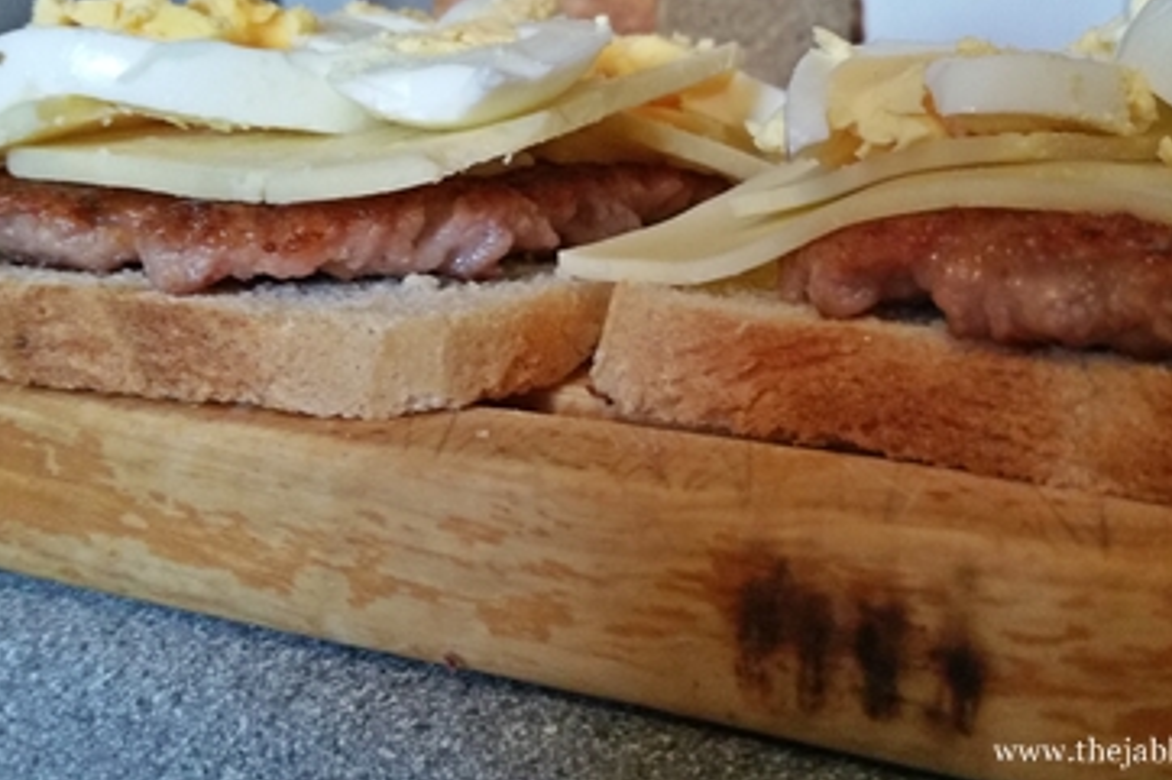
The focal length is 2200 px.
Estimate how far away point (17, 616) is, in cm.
25.2
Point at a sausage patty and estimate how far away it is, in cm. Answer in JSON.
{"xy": [299, 231], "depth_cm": 26.2}
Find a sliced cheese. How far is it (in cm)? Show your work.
Position in the image: (338, 156)
Opposite edges: (21, 176), (733, 66)
Span in pixels = √((733 - 21)² + (176 - 66)²) = 720 px
True span ≈ 8.7 cm
Distance from the camera = focal length · true span / span in pixels = 2200 · 8.7 / 720 = 26.6 cm
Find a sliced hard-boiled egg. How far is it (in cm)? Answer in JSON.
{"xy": [157, 79], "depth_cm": 27.4}
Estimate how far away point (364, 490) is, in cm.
23.6
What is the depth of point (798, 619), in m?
0.22
